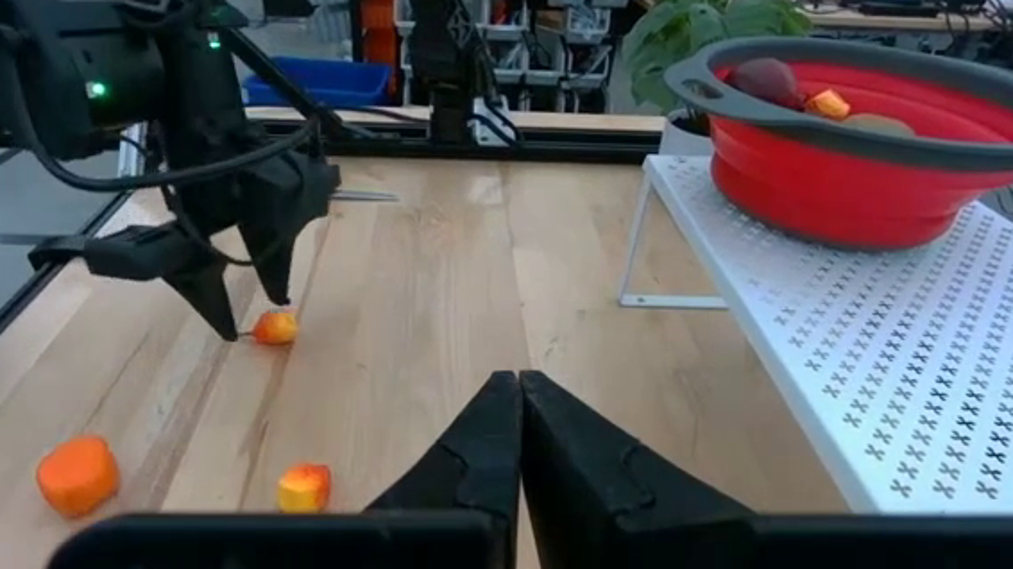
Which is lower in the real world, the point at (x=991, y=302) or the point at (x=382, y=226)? point at (x=382, y=226)
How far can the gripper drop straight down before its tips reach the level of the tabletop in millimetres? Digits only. 230
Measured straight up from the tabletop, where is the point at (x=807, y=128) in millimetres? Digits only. 215
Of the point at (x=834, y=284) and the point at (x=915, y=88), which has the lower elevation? point at (x=834, y=284)
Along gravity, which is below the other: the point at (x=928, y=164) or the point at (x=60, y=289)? point at (x=60, y=289)
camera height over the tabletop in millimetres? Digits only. 310
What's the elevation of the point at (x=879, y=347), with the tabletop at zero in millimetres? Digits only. 138
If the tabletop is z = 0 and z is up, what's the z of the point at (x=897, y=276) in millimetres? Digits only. 137
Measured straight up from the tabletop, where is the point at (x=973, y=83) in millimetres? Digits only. 212
